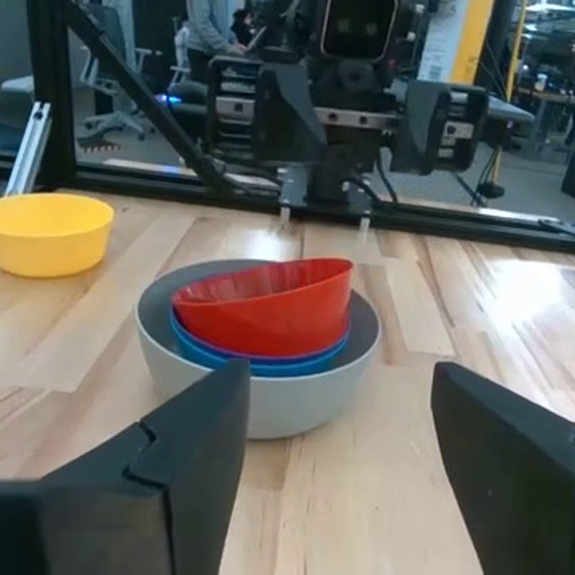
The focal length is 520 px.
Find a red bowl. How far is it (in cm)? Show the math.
Position in the image: (269, 310)
Edges: (181, 319), (348, 302)
Apparent size = sqrt((348 - 181)^2 + (319 - 302)^2) = 168 px
Physical size: about 9.8 cm
Distance = focal length * physical size / apparent size = 520 * 9.8 / 168 = 30.3 cm
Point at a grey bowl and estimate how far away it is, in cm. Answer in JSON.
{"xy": [294, 401], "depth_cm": 28.2}
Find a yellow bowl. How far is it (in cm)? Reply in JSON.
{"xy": [31, 241], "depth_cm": 43.6}
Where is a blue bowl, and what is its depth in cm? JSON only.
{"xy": [301, 366], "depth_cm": 28.8}
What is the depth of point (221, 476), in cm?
8.3
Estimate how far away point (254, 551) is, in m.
0.248
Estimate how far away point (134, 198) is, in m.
0.693
